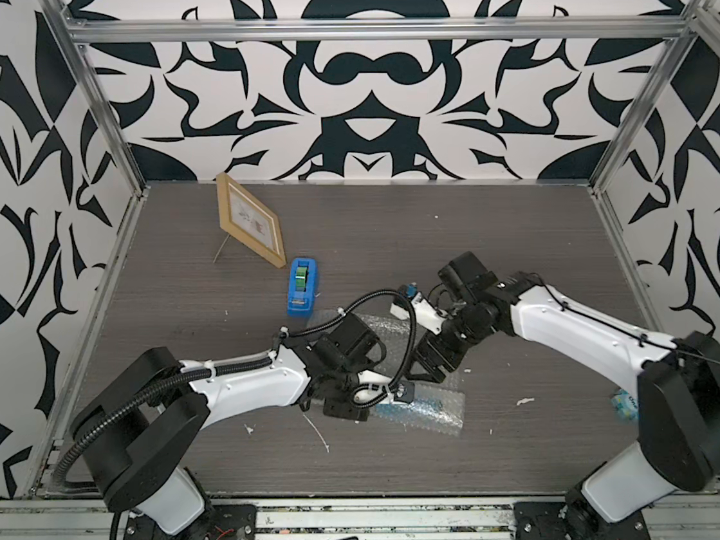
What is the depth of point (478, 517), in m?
0.77
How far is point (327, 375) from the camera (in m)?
0.64
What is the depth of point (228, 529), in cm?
73.8
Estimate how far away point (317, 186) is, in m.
1.25
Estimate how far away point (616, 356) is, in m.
0.51
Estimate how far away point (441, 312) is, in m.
0.78
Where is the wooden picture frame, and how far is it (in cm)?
(244, 217), 102.2 cm
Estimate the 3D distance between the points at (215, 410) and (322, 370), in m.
0.19
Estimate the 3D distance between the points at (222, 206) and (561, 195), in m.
0.84
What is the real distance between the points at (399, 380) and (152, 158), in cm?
83.7
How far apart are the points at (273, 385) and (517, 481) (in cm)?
49.7
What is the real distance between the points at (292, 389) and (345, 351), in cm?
11.2
